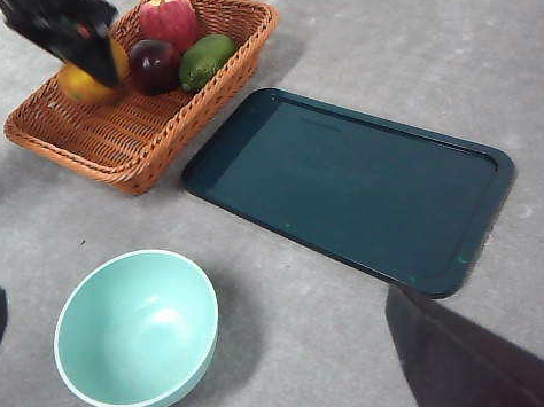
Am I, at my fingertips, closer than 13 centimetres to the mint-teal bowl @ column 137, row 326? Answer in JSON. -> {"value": false}
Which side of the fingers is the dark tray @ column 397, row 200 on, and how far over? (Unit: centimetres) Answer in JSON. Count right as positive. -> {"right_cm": 17.3}
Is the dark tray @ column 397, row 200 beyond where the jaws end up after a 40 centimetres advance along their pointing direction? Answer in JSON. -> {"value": false}
